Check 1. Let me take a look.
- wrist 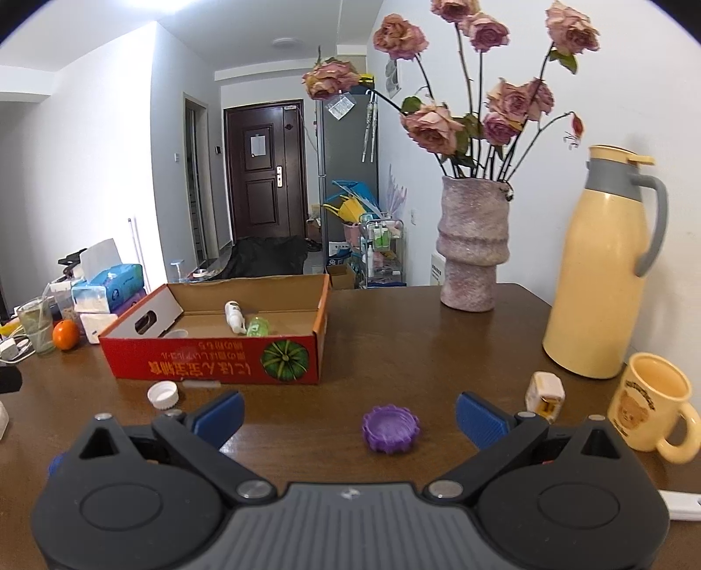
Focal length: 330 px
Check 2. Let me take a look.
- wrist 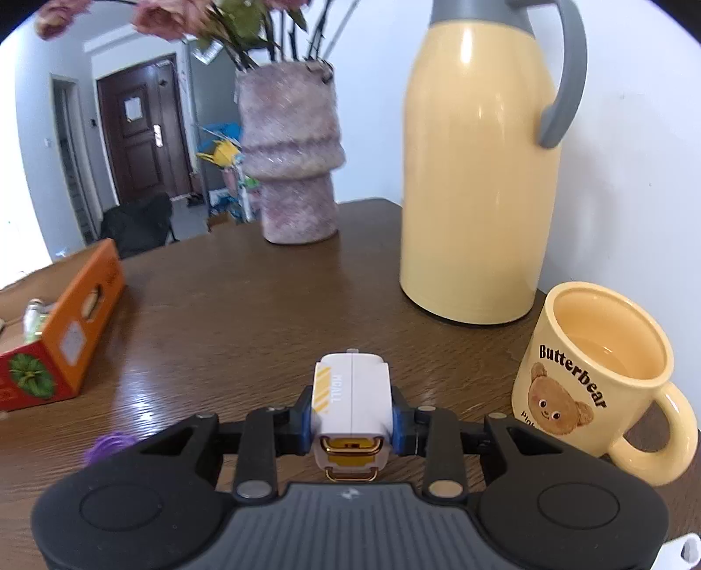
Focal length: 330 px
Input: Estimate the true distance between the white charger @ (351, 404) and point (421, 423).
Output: ~2.8 cm
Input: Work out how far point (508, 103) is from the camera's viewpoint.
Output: ~16.4 cm
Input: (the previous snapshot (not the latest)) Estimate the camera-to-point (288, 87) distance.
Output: ~370.4 cm
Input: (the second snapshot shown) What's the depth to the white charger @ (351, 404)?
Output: ~11.4 cm
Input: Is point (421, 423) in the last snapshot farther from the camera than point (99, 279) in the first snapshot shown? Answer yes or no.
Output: no
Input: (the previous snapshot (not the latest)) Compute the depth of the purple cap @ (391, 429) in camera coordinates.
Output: ~29.5 cm
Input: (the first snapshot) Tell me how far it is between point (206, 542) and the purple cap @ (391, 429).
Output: ~27.2 cm
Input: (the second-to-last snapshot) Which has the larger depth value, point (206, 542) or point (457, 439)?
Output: point (457, 439)
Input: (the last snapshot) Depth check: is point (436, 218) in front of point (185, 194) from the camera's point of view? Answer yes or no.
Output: yes
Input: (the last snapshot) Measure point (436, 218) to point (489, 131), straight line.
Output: ~8.2 cm
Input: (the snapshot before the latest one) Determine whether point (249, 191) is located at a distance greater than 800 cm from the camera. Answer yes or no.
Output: no
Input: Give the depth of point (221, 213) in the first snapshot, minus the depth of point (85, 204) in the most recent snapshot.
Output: 156.8 cm
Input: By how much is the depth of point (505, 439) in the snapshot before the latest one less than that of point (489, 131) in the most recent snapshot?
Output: 10.6 cm
